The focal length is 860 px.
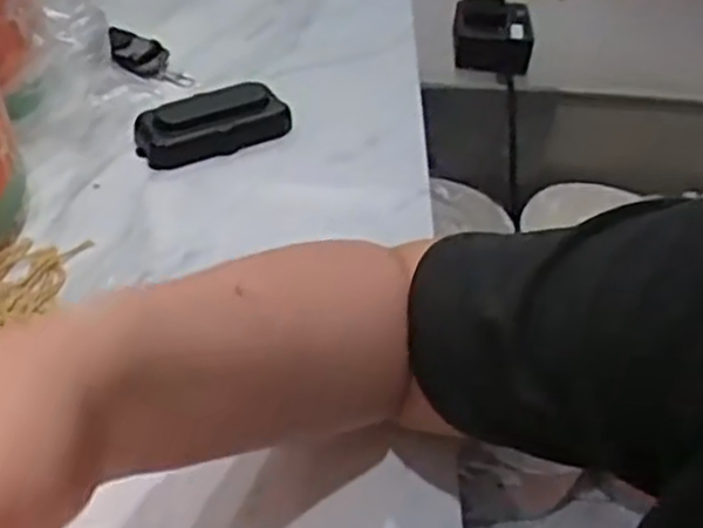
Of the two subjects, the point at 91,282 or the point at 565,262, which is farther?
the point at 91,282

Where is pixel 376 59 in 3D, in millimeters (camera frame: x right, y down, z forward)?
(21, -168, 705)

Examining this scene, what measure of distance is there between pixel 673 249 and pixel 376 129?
37.1 centimetres

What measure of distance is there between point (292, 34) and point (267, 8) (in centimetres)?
4.4

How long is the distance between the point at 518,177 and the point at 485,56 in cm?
12.5

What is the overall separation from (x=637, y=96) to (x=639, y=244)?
0.567 m

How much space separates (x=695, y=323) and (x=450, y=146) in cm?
56.6

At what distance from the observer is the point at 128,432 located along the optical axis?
9.61 inches

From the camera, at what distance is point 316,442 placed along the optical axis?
37.2 centimetres

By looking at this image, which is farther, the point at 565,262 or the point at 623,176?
the point at 623,176

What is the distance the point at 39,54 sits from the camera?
548 mm

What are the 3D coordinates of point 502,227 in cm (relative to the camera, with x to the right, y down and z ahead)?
(14.8, -3.6, 85.2)

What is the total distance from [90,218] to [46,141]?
0.303 ft

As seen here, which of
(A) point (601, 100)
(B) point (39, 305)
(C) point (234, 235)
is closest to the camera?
(B) point (39, 305)

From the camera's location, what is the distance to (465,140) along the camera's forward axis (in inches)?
32.86

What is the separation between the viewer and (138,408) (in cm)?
24.4

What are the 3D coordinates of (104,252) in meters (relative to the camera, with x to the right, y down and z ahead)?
(-0.151, -0.007, 0.521)

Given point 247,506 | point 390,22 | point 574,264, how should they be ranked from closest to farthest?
point 574,264 → point 247,506 → point 390,22

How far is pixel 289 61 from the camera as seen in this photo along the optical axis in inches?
27.52

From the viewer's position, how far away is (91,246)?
1.713ft

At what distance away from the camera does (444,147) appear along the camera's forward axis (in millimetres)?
838

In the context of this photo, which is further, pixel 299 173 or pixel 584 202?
pixel 584 202

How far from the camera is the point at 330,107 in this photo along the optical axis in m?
0.664
